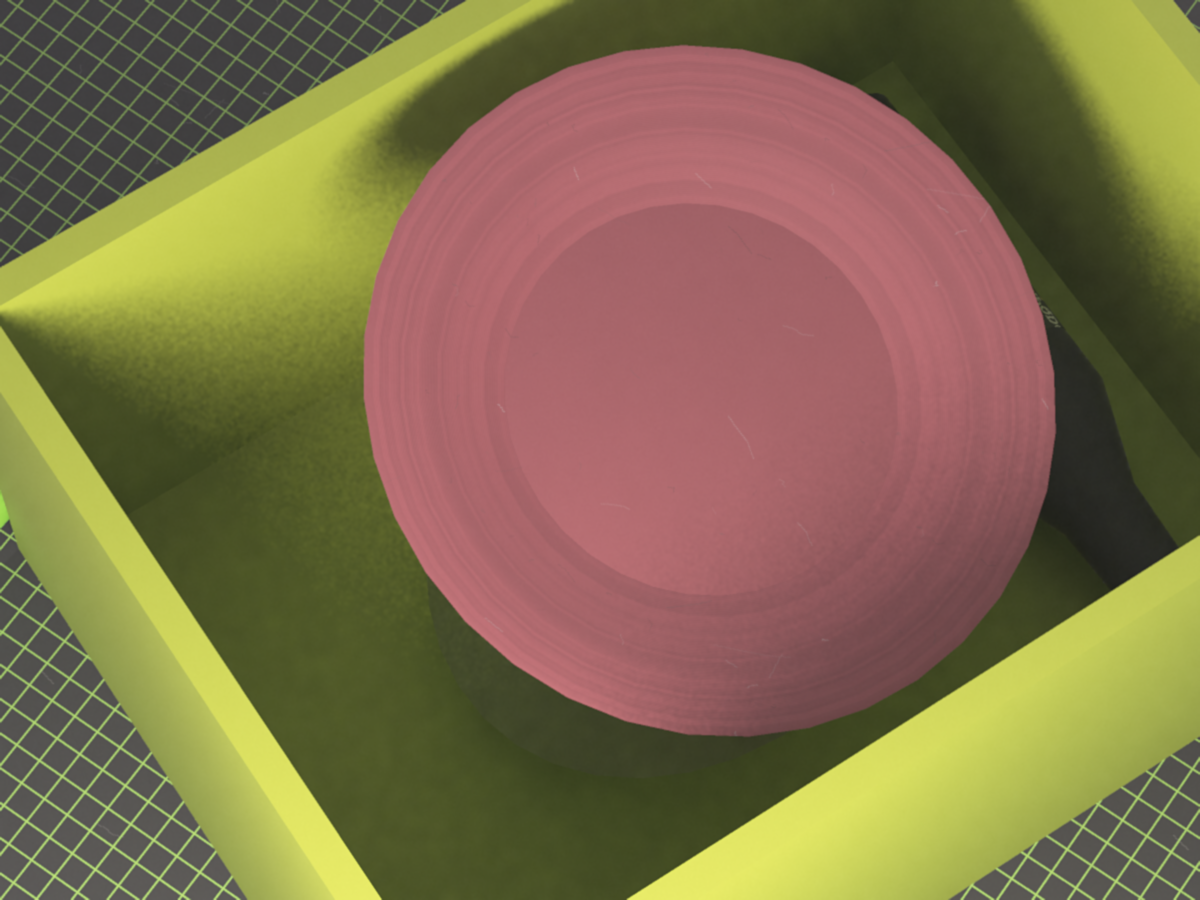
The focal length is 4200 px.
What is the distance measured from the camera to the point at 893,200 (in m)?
1.417

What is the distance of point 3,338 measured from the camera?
1.351 m

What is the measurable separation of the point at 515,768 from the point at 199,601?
13.4cm

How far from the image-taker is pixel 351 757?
1.526 meters

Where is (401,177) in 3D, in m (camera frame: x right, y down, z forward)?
(-0.069, -0.095, 1.457)

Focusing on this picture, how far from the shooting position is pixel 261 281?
146.0 cm

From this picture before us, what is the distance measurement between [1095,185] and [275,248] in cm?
30.2

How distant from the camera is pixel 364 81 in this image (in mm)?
1389

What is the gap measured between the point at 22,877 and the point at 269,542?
0.506 ft

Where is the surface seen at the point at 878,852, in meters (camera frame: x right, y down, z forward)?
(0.091, 0.132, 1.379)

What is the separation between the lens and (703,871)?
4.218 ft

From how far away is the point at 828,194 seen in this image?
1417 mm

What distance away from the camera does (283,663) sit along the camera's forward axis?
154.0cm

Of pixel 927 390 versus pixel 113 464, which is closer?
pixel 927 390

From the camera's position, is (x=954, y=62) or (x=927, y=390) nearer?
(x=927, y=390)

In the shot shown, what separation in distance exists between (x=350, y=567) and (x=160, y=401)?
0.107 m

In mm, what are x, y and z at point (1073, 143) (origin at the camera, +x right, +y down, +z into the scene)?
(171, -111, 1518)

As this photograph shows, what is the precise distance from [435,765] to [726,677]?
0.194 m

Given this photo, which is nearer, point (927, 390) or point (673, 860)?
point (927, 390)

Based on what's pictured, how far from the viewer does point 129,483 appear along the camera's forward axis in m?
1.538

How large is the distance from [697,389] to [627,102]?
9.9cm
